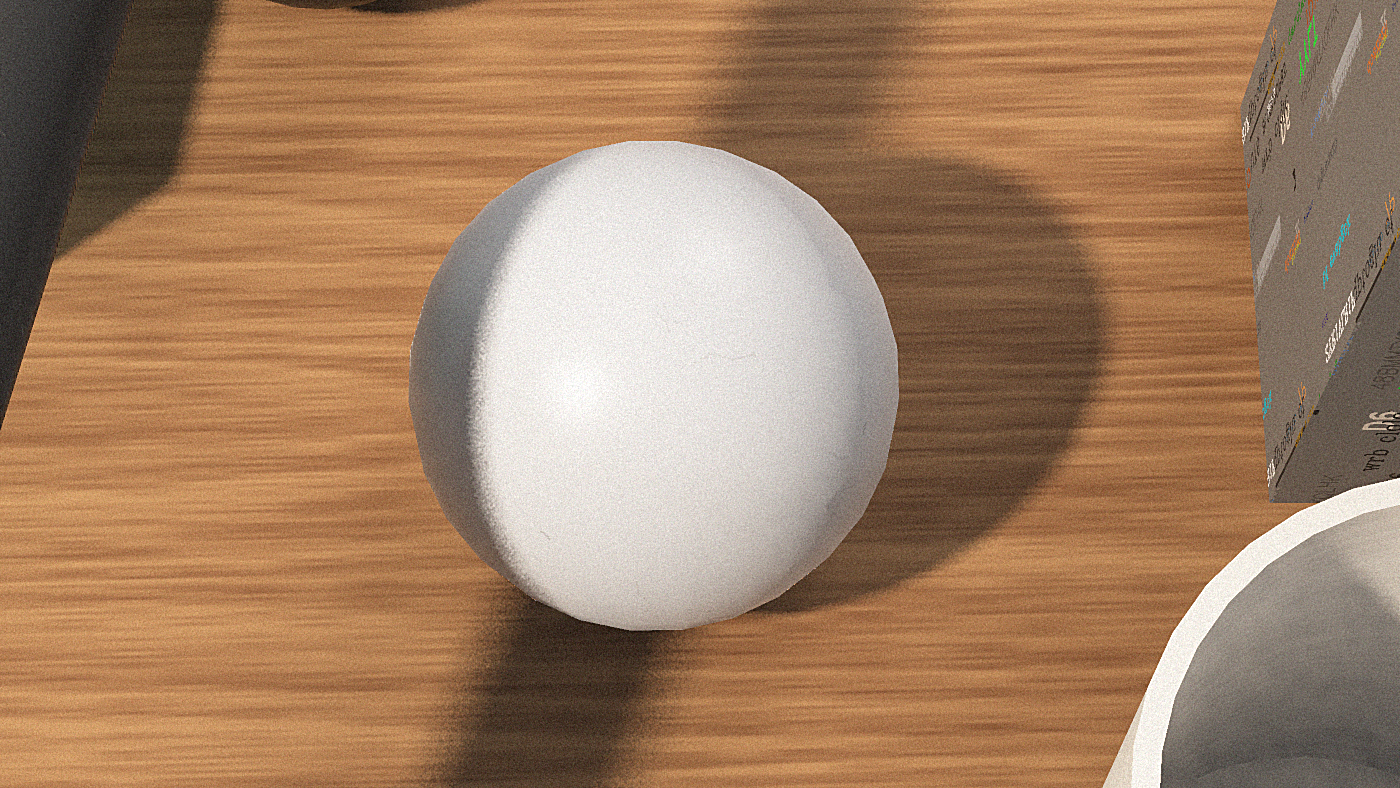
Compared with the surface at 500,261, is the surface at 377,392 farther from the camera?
Yes
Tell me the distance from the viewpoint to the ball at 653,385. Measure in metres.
0.373
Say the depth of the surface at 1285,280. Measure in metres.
0.424
